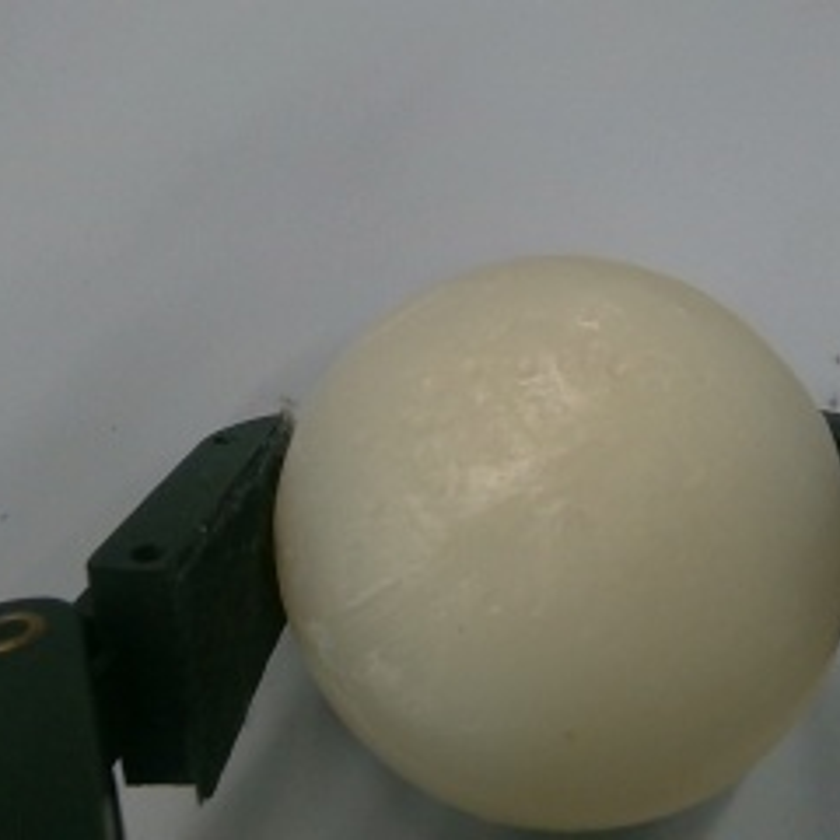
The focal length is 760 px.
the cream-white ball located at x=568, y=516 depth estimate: 2.8 inches
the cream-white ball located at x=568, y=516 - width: 2.4 inches
